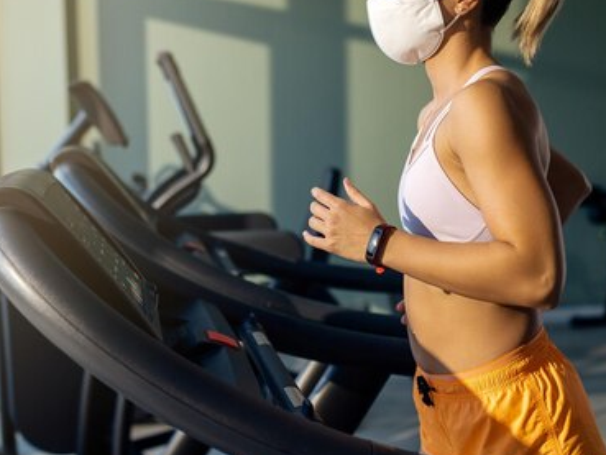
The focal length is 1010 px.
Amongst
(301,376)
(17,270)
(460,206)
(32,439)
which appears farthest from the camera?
(32,439)

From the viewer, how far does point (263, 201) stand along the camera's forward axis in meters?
5.14

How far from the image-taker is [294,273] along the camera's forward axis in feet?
7.21

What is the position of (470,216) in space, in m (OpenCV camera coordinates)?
(0.19, -0.01, 1.14)

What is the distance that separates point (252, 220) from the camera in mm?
3706

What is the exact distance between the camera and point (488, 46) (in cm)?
126

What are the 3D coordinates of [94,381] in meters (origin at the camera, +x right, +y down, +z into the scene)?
(-0.47, 0.35, 2.28)

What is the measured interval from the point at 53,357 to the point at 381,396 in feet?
5.91

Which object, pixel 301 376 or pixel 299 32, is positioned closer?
pixel 301 376

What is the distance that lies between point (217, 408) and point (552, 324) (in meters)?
4.42

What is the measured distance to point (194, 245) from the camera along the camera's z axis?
2.17 m

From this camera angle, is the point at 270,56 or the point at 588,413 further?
the point at 270,56

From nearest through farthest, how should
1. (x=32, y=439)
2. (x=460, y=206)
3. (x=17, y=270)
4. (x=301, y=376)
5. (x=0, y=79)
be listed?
(x=17, y=270)
(x=460, y=206)
(x=301, y=376)
(x=32, y=439)
(x=0, y=79)

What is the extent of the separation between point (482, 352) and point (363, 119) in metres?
4.03

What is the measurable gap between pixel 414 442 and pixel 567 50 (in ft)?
8.81

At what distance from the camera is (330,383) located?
166cm

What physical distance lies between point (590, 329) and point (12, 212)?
438 centimetres

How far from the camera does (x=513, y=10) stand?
17.2 ft

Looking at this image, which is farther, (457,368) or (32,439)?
(32,439)

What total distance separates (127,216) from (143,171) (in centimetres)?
325

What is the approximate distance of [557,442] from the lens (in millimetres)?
1155

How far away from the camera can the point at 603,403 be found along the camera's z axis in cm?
379

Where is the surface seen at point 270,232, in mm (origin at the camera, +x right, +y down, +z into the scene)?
(-104, 15, 3183)
